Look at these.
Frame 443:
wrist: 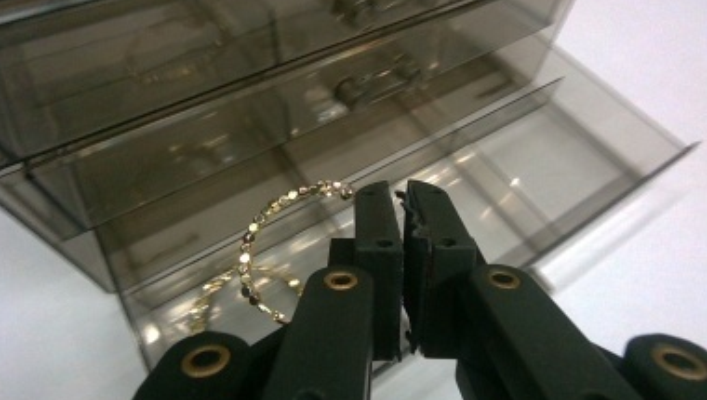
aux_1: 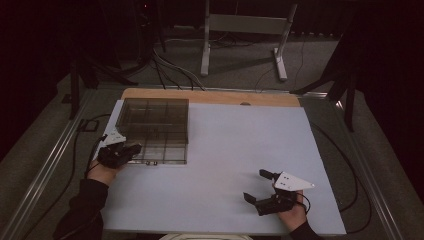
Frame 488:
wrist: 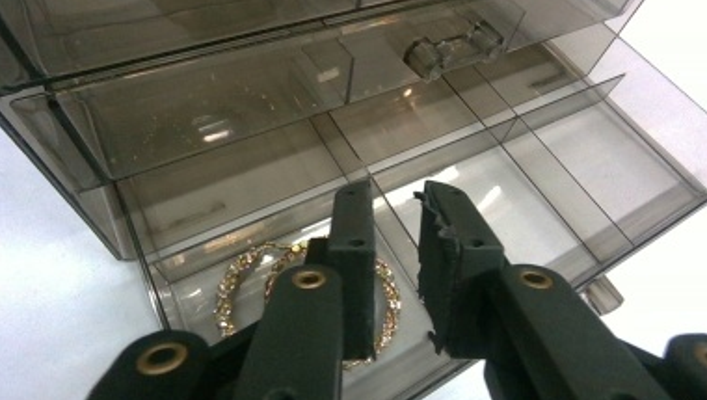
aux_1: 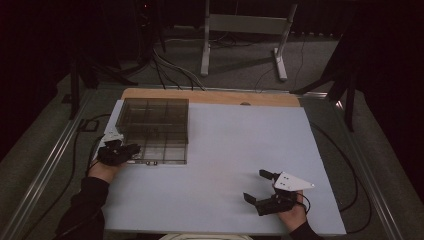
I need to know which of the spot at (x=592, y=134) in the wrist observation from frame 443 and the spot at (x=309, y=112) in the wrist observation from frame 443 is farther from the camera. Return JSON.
{"result": "spot at (x=592, y=134) in the wrist observation from frame 443"}
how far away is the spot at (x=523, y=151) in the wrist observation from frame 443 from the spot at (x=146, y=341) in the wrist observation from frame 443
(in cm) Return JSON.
{"result_cm": 18.7}
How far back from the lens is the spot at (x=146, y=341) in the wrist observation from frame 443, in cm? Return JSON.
{"result_cm": 14.5}
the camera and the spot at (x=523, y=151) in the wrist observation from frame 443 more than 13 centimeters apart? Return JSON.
{"result": true}
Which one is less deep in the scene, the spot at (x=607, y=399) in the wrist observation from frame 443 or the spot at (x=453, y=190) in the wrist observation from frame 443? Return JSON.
{"result": "spot at (x=607, y=399) in the wrist observation from frame 443"}
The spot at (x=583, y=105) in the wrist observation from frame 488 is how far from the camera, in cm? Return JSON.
{"result_cm": 20.3}
